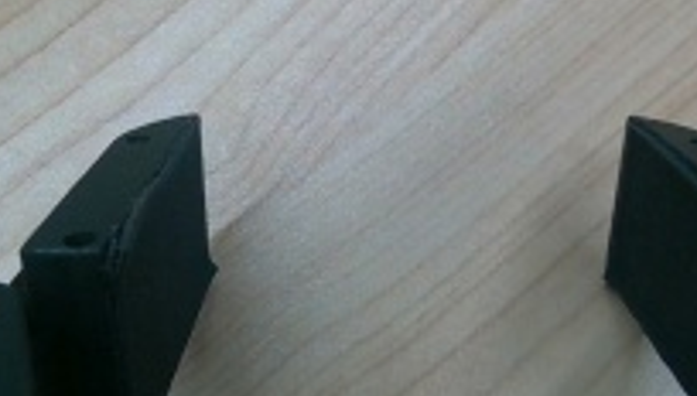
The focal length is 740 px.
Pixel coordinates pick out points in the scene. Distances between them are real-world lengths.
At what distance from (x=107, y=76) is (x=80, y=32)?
1.1 cm

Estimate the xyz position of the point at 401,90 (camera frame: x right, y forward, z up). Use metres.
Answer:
(0.009, 0.120, 0.018)

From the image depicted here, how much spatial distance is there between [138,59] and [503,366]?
76 millimetres

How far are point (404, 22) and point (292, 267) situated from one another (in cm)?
4.7

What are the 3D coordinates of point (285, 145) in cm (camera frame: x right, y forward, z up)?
(-1.0, 11.6, 0.8)

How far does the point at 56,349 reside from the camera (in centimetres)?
7.0

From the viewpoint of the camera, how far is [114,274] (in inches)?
2.66

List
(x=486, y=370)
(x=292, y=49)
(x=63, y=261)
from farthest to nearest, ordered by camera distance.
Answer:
(x=292, y=49)
(x=486, y=370)
(x=63, y=261)

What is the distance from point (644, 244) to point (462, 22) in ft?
0.17

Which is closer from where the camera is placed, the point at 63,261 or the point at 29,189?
the point at 63,261

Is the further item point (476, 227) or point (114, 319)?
point (476, 227)

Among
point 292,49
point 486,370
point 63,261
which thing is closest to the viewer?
point 63,261

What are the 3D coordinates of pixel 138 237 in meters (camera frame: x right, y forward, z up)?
(-0.021, 0.073, -0.004)

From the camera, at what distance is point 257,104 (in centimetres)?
11.9

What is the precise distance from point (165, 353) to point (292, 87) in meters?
0.05

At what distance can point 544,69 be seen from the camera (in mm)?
122

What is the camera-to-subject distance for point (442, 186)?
114mm

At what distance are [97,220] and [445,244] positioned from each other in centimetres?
5.5

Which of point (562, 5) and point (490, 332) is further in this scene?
point (562, 5)

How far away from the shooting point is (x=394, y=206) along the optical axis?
0.11 meters

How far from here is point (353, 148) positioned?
0.12 metres

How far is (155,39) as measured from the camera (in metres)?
0.12

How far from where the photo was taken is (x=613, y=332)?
0.10m
